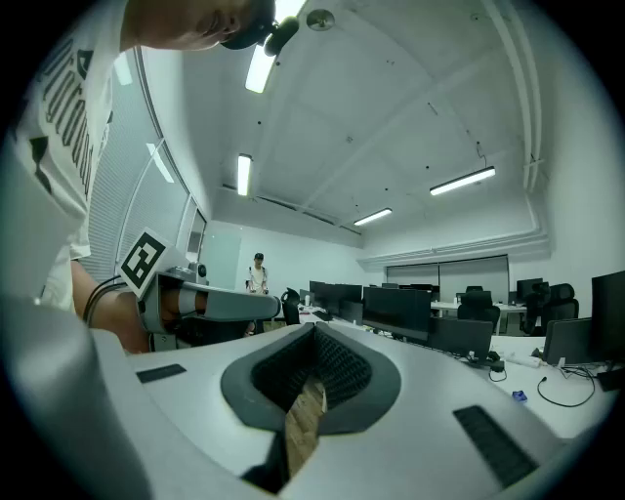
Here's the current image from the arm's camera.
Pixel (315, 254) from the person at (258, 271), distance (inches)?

92.4

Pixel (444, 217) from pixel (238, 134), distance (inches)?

194.6

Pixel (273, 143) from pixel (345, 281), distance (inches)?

171.9

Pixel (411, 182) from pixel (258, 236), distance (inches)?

159.1

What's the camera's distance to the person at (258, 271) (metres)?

2.479

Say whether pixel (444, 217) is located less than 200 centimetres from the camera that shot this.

no

